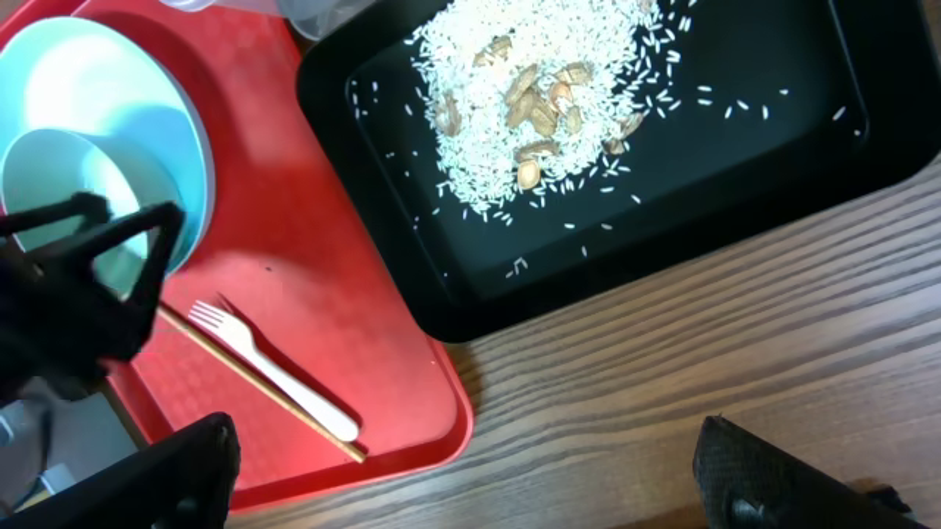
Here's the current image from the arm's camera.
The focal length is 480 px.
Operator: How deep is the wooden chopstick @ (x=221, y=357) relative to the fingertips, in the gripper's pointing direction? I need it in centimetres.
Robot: 23.7
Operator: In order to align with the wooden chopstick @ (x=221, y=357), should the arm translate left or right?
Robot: left
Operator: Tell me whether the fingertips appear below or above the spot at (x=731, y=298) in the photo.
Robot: below
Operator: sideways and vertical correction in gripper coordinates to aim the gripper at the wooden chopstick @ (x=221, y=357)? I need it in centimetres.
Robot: left 19.5, down 15.3
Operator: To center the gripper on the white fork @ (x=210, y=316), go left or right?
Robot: left
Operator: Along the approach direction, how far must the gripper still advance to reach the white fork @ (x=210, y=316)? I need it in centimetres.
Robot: 24.5
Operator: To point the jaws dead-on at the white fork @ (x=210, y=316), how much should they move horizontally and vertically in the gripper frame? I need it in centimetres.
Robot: left 20.0, down 12.0
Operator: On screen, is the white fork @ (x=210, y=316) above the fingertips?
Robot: yes
